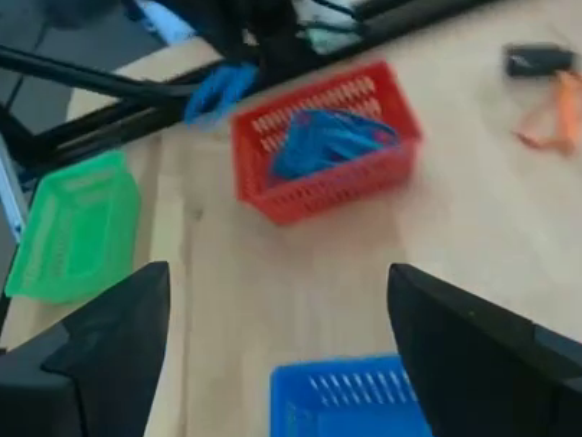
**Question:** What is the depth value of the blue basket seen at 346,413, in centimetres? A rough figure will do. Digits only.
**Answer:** 31

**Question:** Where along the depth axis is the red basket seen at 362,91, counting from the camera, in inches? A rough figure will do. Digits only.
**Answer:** 17

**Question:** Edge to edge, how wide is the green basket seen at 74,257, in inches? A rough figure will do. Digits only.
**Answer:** 5

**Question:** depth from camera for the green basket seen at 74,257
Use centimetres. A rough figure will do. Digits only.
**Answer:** 51

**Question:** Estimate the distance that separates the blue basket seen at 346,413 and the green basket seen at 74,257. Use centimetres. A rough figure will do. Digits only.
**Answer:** 33

